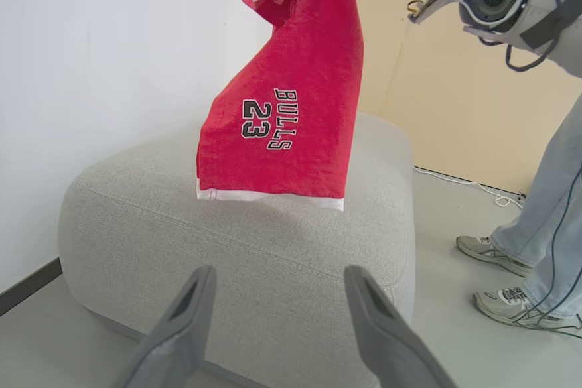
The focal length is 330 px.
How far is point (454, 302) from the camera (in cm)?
93.6
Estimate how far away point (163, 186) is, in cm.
46.8
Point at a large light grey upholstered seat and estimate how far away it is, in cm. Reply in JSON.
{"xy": [144, 233], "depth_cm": 44.5}
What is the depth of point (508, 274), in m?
1.114
